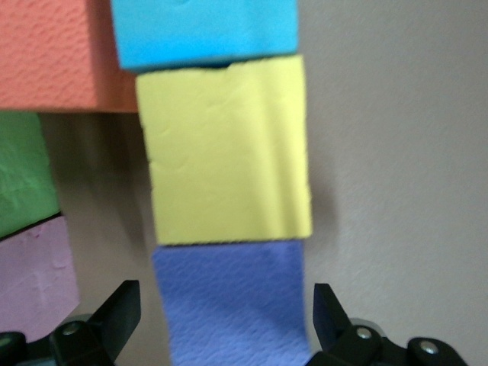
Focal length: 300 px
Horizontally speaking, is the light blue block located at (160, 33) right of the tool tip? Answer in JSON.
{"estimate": false}
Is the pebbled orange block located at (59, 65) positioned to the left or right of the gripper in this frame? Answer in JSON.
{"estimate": "left"}
